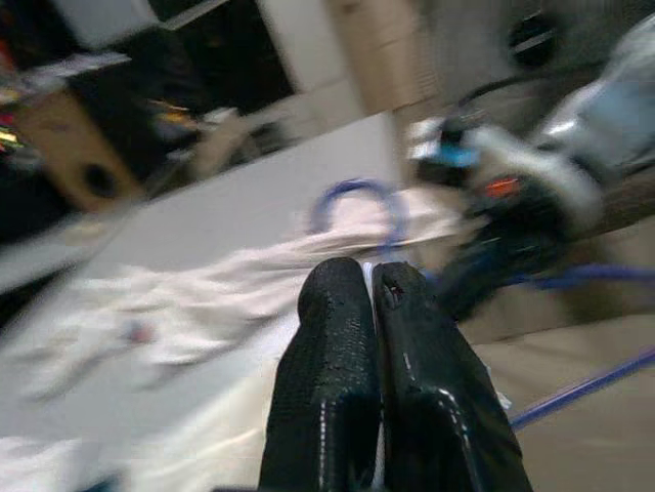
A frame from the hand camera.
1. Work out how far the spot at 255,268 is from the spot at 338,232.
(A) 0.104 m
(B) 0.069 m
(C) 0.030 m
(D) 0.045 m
(A)
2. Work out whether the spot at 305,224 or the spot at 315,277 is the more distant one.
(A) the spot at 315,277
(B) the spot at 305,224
(B)
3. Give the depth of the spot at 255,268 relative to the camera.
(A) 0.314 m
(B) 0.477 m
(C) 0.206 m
(B)
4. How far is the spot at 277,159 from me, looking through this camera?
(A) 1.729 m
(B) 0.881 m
(B)
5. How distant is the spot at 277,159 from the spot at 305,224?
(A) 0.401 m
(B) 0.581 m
(A)
